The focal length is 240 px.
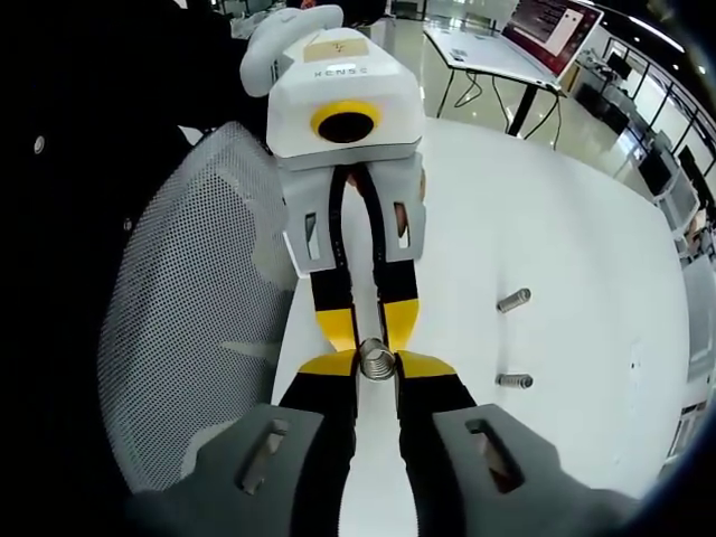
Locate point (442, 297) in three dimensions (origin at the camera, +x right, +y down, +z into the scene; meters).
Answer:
(0.088, 0.044, 0.265)

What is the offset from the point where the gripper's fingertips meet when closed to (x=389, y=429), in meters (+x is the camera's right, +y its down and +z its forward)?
(0.019, 0.110, 0.071)

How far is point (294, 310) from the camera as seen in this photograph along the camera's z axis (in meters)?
0.263

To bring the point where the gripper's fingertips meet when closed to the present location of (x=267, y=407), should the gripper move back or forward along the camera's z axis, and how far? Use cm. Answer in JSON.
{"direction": "back", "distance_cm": 6.5}

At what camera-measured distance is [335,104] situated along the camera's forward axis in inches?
2.55

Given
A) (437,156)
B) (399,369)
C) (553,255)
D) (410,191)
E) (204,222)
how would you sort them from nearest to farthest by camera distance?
(399,369)
(410,191)
(204,222)
(553,255)
(437,156)

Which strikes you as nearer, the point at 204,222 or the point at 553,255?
the point at 204,222

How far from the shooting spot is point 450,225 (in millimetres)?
312

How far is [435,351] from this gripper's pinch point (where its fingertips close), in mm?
136

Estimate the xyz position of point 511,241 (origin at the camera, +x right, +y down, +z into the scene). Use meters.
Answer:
(0.211, -0.027, 0.300)

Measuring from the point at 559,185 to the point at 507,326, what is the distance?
34.4cm

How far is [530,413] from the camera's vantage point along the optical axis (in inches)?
7.39

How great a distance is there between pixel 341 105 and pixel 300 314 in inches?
9.26

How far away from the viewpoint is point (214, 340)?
0.195 meters

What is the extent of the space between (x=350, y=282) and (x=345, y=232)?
182mm

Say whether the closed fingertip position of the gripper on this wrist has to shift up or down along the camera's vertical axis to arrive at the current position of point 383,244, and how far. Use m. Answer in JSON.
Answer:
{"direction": "up", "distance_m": 0.070}

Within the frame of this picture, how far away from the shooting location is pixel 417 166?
0.402 ft

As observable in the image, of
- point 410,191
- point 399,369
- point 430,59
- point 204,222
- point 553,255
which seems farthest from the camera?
point 430,59

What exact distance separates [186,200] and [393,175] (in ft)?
0.599

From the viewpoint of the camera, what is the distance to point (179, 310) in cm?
16.3

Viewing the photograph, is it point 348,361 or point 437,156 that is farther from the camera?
point 437,156

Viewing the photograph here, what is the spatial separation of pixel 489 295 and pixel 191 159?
0.355m

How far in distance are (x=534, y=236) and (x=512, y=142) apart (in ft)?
0.828

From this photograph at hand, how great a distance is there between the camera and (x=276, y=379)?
0.229 meters

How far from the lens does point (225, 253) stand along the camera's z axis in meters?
0.210

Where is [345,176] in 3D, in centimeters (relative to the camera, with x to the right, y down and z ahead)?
(-1.3, -4.9, 13.4)
